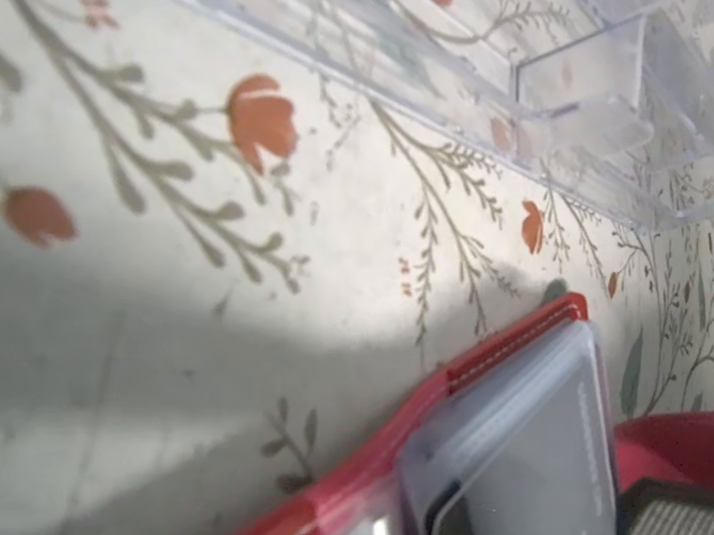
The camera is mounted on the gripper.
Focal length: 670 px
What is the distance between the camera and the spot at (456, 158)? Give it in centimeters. I'd estimate 13.2 cm.
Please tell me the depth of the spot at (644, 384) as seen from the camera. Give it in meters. About 0.209 m.
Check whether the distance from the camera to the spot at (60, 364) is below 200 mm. Yes
